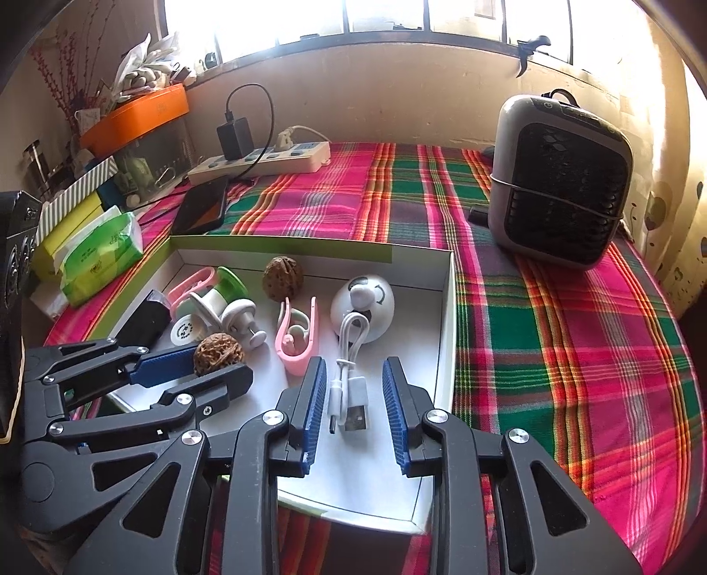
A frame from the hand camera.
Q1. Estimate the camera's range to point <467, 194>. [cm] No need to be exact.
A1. 28 centimetres.

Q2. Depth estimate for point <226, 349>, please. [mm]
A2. 137 millimetres.

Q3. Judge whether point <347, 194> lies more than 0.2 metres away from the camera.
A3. Yes.

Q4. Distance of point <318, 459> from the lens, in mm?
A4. 115 millimetres.

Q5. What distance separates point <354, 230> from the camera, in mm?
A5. 238 millimetres.

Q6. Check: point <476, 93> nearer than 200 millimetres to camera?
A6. No.

